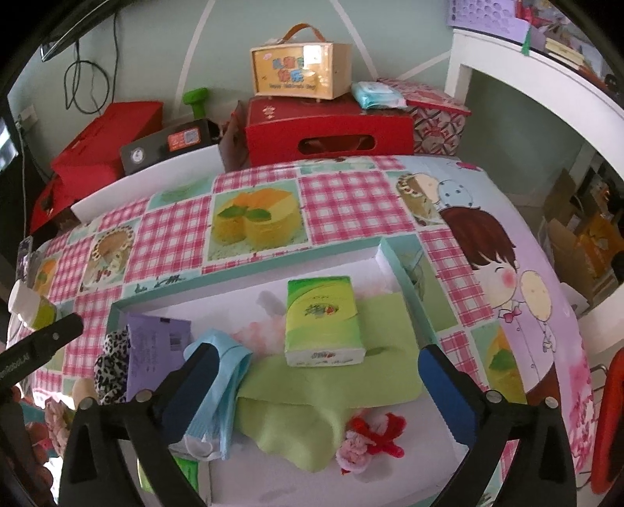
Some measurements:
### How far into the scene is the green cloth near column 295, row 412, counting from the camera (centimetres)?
approximately 13.9 cm

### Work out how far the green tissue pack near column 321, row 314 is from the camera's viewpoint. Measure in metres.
approximately 0.150 m

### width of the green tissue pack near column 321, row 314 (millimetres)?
approximately 45 mm

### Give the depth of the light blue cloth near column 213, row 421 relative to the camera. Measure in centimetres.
approximately 12.9 cm

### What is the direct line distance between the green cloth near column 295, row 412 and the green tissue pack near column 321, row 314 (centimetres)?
approximately 6.9 cm

